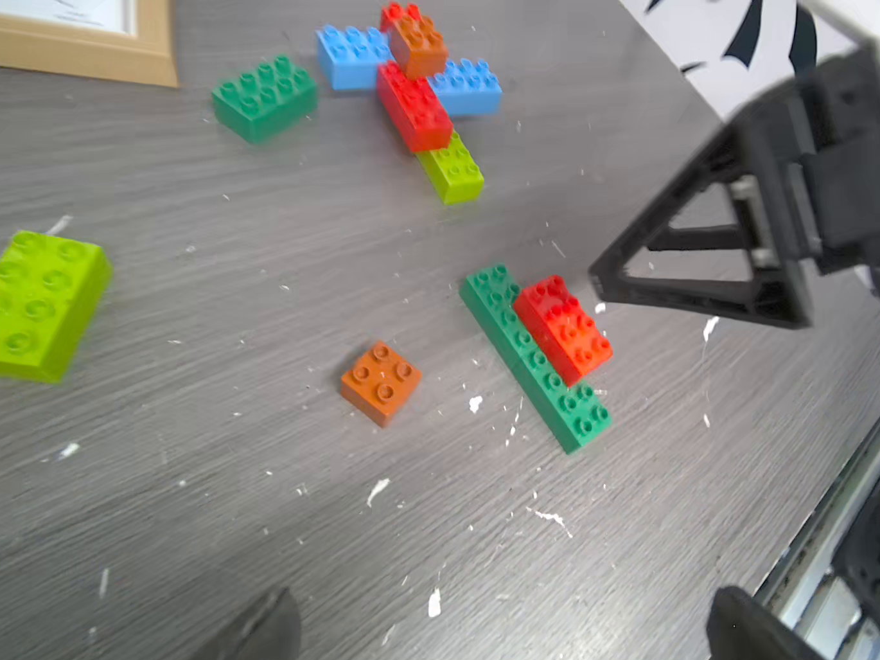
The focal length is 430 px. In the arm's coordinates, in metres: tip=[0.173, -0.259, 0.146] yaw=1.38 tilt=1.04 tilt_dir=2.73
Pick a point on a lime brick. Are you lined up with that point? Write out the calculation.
Lime brick: at (19, 330)
Going straight down, the gripper lands at: (399, 628)
Offset right in the image ≈ -0.179 m
Offset up in the image ≈ 0.104 m
Image right, in the arm's axes = (cos(yaw), sin(yaw)) = (cos(1.38), sin(1.38)) = (0.190, 0.982)
Image up, in the arm's axes = (-sin(yaw), cos(yaw)) = (-0.982, 0.190)
Move = offset right · image right + offset up · image up = -0.179 · (0.190, 0.982) + 0.104 · (-0.982, 0.190) = (-0.136, -0.156) m
Target = tip + move = (0.173, -0.259) + (-0.136, -0.156) = (0.037, -0.415) m
Length of the move = √((-0.136)² + (-0.156)²) = 0.207 m
Lined up (within 0.02 m)? 0.207 ≥ 0.02, so no
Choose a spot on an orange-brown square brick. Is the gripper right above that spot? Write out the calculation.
Orange-brown square brick: at (379, 383)
Going straight down, the gripper lands at: (399, 628)
Offset right in the image ≈ -0.026 m
Offset up in the image ≈ 0.108 m
Image right, in the arm's axes = (cos(yaw), sin(yaw)) = (cos(1.38), sin(1.38)) = (0.190, 0.982)
Image up, in the arm's axes = (-sin(yaw), cos(yaw)) = (-0.982, 0.190)
Move = offset right · image right + offset up · image up = -0.026 · (0.190, 0.982) + 0.108 · (-0.982, 0.190) = (-0.111, -0.005) m
Target = tip + move = (0.173, -0.259) + (-0.111, -0.005) = (0.062, -0.264) m
Length of the move = √((-0.111)² + (-0.005)²) = 0.111 m
Lined up (within 0.02 m)? 0.111 ≥ 0.02, so no
